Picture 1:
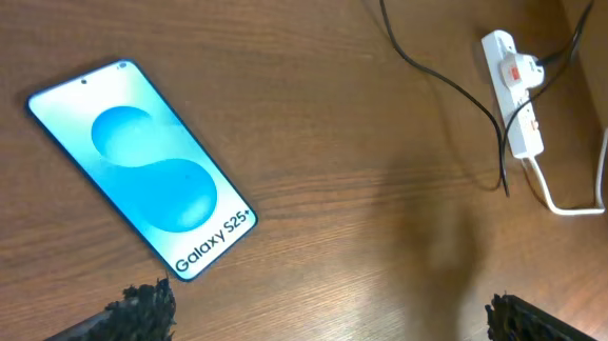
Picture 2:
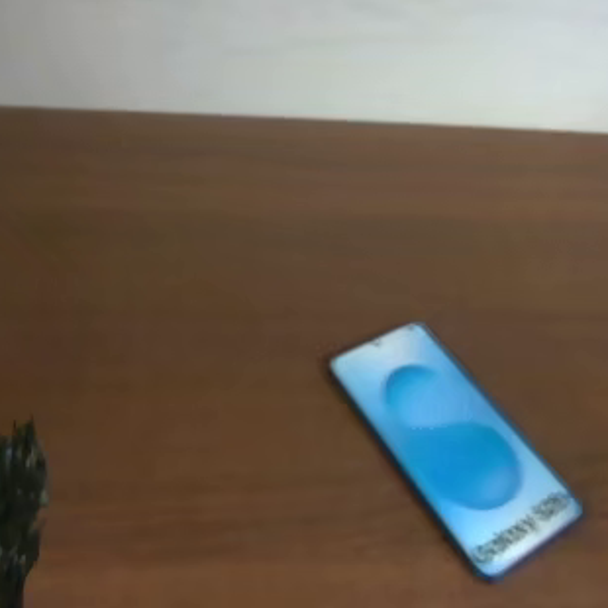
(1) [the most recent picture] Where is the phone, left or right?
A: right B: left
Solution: A
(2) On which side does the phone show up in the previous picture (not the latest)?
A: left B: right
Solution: A
